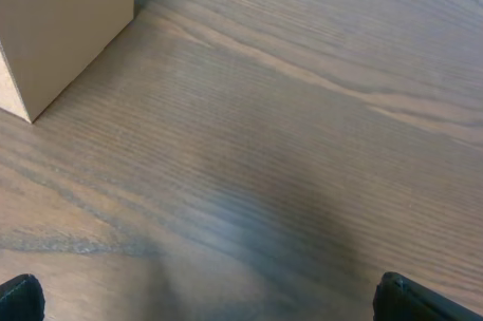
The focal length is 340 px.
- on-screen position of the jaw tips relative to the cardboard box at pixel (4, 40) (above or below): below
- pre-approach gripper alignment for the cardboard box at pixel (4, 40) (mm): 102 left, then 62 up
